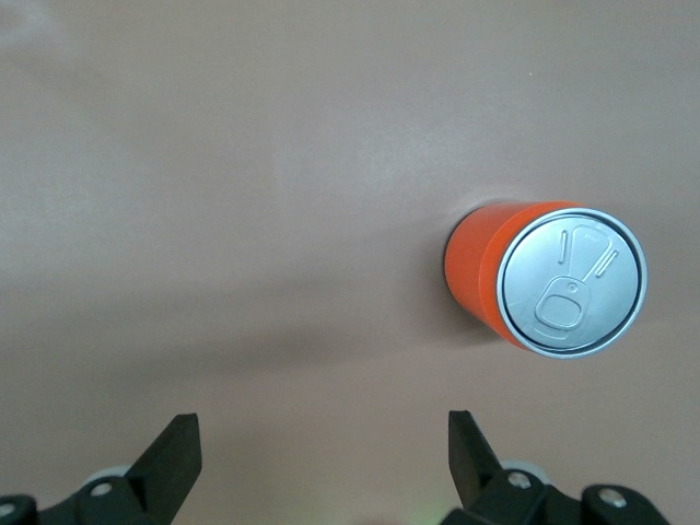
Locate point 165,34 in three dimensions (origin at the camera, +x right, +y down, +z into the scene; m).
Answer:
(-0.266, -0.326, 0.595)

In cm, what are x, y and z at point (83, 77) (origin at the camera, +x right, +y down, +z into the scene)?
(-38.7, -26.9, 60.2)

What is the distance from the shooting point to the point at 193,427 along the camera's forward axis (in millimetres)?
144

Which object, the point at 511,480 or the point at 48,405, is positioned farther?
the point at 48,405

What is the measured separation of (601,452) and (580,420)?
2.72 inches

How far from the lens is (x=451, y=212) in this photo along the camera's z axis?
63.8 cm

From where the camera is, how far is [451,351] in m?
0.670

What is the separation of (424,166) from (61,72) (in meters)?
0.541

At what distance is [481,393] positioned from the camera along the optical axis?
2.234ft

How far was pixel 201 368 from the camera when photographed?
2.195 ft

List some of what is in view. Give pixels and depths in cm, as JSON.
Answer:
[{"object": "can", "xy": [557, 283], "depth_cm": 44.9}]

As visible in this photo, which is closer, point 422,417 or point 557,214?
point 557,214

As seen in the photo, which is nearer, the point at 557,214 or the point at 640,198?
the point at 557,214

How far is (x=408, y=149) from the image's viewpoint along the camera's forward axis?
2.045ft

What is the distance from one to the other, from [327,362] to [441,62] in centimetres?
48.0

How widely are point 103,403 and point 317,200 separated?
0.475 meters

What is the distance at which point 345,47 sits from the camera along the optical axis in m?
0.601

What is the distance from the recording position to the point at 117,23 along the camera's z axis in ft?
1.943
